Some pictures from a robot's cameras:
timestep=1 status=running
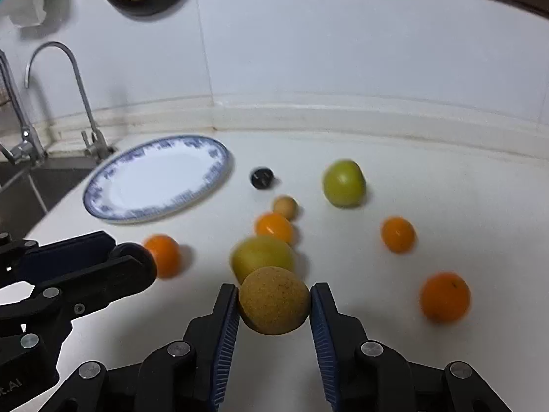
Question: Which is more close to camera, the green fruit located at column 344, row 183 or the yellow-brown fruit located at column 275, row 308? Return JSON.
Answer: {"result": "yellow-brown fruit"}

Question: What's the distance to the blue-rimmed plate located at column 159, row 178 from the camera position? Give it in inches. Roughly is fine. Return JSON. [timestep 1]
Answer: {"result_in": 16}

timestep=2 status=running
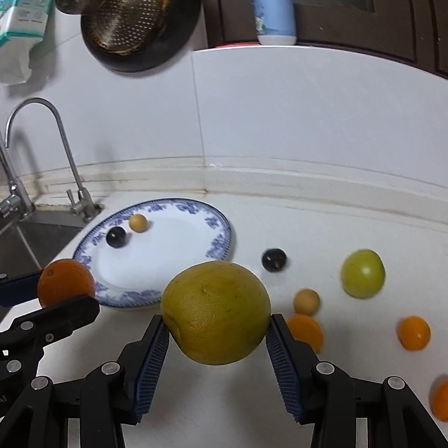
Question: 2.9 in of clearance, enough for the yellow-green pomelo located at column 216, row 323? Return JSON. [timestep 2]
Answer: {"result": true}

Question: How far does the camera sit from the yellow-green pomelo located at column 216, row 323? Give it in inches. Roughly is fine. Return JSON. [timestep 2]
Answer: {"result_in": 4}

